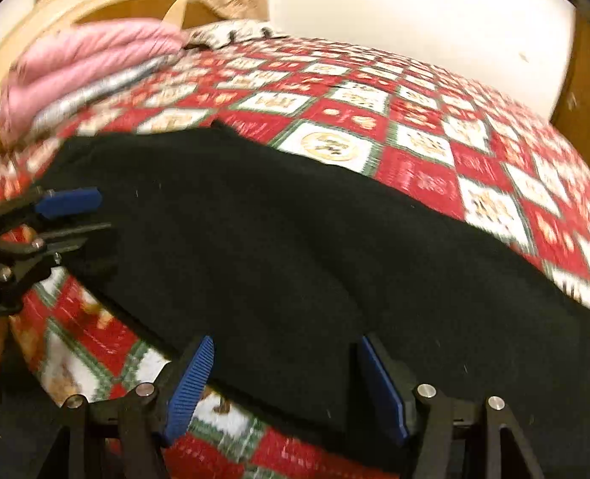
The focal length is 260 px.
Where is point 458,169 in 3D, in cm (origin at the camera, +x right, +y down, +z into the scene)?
(17.9, -8.1, 24.0)

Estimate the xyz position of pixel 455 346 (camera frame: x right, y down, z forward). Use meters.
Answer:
(0.081, 0.050, 0.104)

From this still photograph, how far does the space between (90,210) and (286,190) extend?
15.8 cm

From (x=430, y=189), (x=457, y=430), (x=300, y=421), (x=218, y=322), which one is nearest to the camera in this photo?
(x=457, y=430)

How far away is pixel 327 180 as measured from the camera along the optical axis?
0.16m

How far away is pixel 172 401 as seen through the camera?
6.1 centimetres

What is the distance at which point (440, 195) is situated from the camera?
20.2 cm

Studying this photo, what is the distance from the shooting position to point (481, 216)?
189mm

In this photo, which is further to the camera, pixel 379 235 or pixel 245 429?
pixel 379 235

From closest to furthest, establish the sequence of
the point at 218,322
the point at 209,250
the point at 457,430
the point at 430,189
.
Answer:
the point at 457,430 < the point at 218,322 < the point at 209,250 < the point at 430,189

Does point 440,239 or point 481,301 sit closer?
point 481,301

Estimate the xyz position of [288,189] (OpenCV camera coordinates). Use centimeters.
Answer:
(-0.4, -3.0, 15.7)

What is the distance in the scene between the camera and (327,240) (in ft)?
0.45

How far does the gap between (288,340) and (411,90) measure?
56.6 cm

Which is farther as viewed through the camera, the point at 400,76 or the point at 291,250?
the point at 400,76

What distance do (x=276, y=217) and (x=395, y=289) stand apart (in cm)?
7.5

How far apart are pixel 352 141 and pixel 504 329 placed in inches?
8.19

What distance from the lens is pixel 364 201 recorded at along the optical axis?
0.497 feet

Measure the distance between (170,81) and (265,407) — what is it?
0.60 metres

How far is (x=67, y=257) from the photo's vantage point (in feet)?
0.30

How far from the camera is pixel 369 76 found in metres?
0.46

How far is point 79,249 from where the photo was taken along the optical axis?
9.6 cm

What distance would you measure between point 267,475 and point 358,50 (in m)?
1.20
